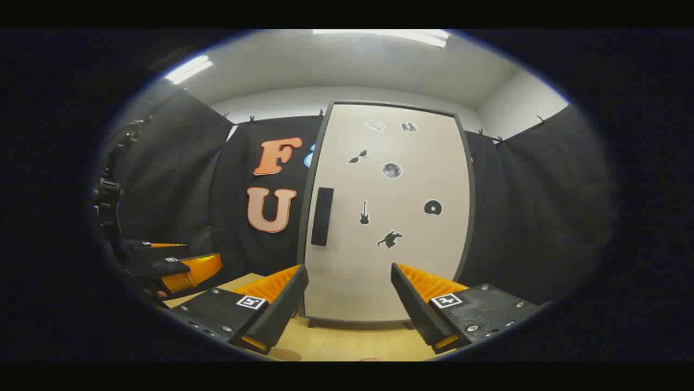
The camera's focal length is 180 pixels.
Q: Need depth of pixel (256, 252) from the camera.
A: 934 mm
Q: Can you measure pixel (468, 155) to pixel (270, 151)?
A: 1070 mm
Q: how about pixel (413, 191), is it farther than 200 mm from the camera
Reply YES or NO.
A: YES
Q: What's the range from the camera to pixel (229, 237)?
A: 938 mm
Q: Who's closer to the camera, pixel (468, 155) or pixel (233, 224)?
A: pixel (468, 155)
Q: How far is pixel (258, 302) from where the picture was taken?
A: 66 mm
